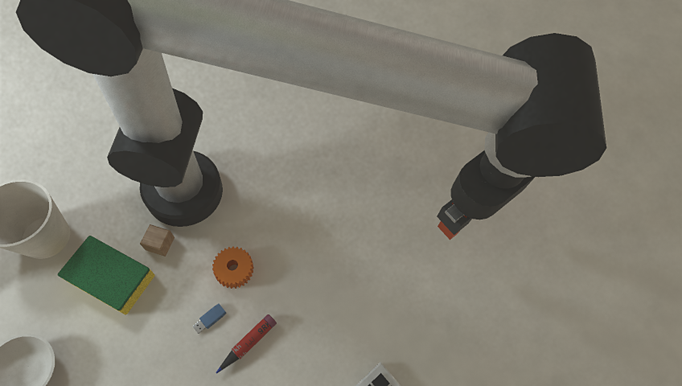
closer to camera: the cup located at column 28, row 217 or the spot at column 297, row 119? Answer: The cup located at column 28, row 217, I think.
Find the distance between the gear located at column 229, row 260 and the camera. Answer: Roughly 63.0 cm.
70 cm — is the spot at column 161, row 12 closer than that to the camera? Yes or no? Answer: yes
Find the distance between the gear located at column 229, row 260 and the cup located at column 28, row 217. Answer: It's about 27.6 cm.
